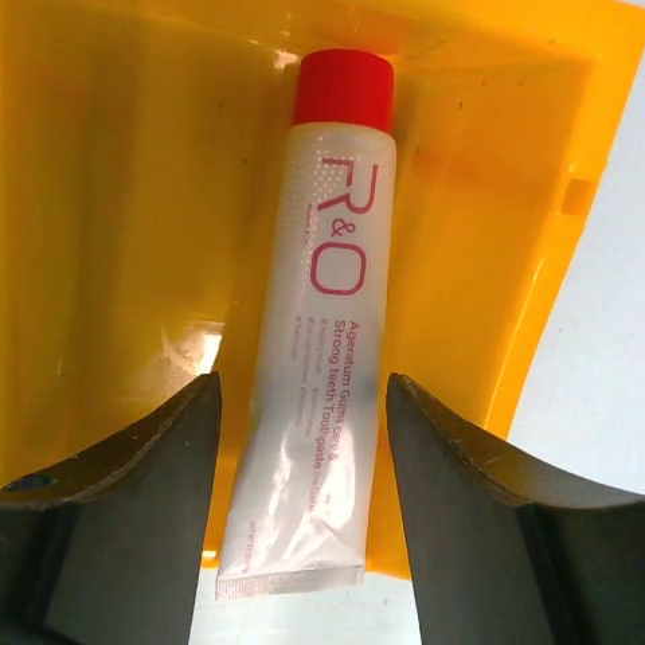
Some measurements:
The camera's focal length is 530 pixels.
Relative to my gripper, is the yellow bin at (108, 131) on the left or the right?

left

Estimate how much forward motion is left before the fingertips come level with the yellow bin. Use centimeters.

6.2

